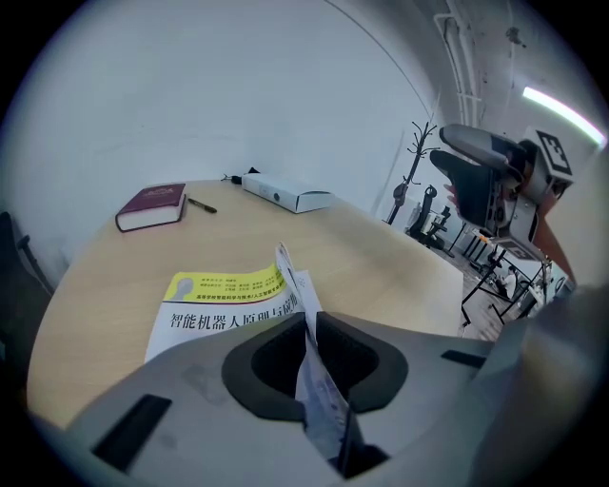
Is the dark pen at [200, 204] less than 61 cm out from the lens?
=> yes
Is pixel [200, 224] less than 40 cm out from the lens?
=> yes
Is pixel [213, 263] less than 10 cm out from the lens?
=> no
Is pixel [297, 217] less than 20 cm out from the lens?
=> no
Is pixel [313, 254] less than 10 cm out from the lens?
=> no
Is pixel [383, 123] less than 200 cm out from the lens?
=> yes
